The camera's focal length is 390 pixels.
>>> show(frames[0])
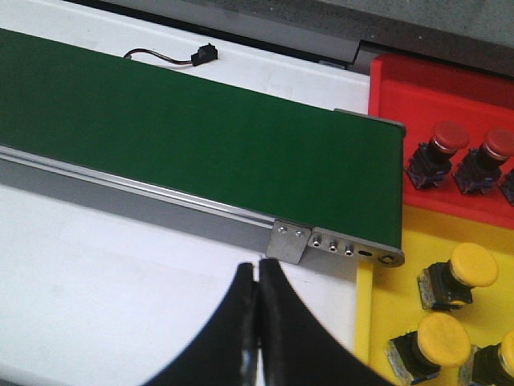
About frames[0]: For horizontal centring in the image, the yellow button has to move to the left.
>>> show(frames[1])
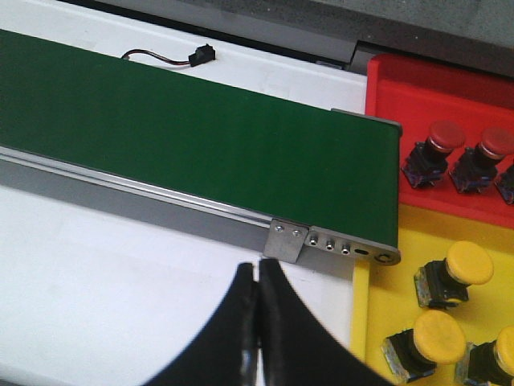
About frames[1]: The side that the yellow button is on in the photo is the right.
